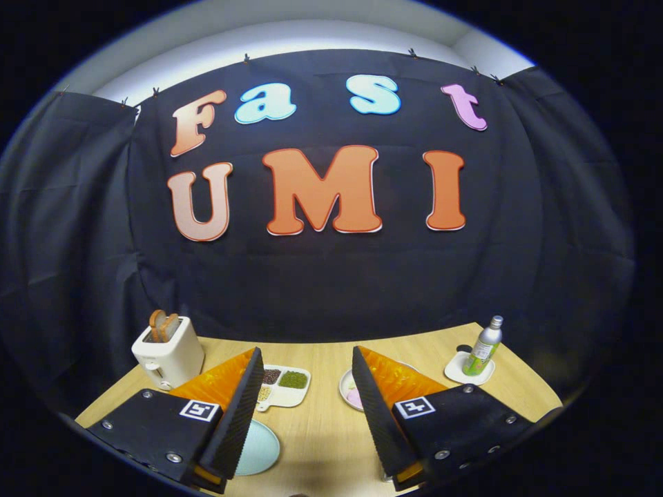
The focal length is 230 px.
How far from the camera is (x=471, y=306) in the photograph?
782 millimetres

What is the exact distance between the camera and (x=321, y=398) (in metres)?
0.427

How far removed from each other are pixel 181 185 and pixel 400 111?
0.870m

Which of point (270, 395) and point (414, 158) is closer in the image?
point (270, 395)

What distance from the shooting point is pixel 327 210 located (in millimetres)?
707

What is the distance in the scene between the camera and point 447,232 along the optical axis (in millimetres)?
713

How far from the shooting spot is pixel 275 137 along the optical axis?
0.664 meters

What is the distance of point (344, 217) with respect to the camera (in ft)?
2.332

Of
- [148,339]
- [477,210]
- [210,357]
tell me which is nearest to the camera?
[148,339]

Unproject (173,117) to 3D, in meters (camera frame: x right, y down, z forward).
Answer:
(-0.682, -0.701, 0.662)

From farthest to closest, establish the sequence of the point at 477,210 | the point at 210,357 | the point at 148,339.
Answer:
the point at 477,210 > the point at 210,357 > the point at 148,339

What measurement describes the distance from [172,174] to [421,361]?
117.6 centimetres

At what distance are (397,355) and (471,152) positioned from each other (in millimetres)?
830

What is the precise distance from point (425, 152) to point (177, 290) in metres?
1.203

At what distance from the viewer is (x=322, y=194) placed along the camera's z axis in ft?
2.282

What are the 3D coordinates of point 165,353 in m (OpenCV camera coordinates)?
(-0.360, 0.266, 0.345)

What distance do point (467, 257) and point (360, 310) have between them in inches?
18.16

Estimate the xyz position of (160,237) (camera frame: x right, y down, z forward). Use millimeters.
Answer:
(-742, -64, 786)

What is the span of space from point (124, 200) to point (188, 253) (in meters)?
0.477

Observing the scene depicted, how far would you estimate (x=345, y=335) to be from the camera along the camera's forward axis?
807mm

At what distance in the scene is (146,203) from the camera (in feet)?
2.410

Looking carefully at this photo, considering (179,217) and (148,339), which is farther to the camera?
(179,217)

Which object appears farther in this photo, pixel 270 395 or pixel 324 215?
pixel 324 215
